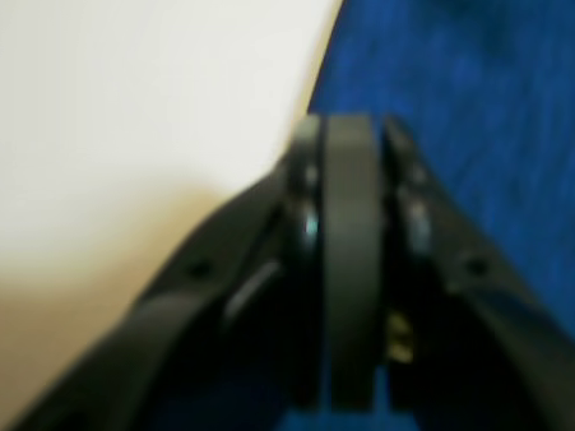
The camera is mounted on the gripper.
**Question:** From the camera, how far is the spot at pixel (230, 425)? In cm, please. Format: JSON
**Answer:** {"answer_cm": 8.8}

**Question:** Say the depth of the spot at pixel (35, 54). In cm, please. Format: JSON
**Answer:** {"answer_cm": 20.7}

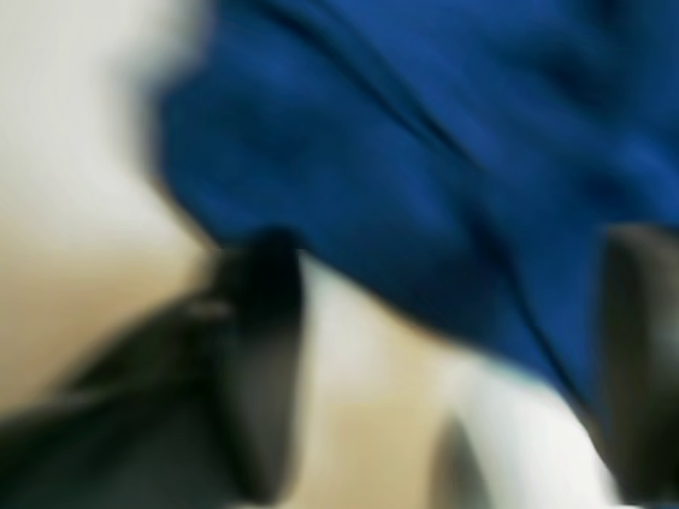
**Question:** From the camera, how far is the spot at pixel (520, 12)? In cm, please. Format: JSON
**Answer:** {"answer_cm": 19.0}

**Question:** Say the depth of the spot at pixel (360, 182). In cm, please. Format: JSON
**Answer:** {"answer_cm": 18.4}

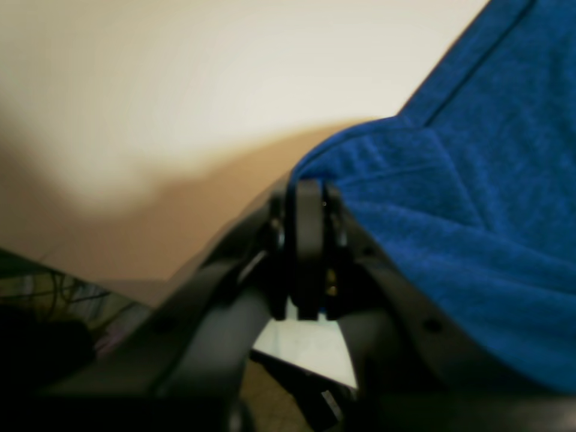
**Question:** From the camera, how far is the spot at pixel (564, 291)? In cm, please. Format: JSON
**Answer:** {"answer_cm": 14.4}

**Question:** Say the depth of the spot at pixel (423, 80). In cm, please. Format: JSON
**Answer:** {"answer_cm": 15.6}

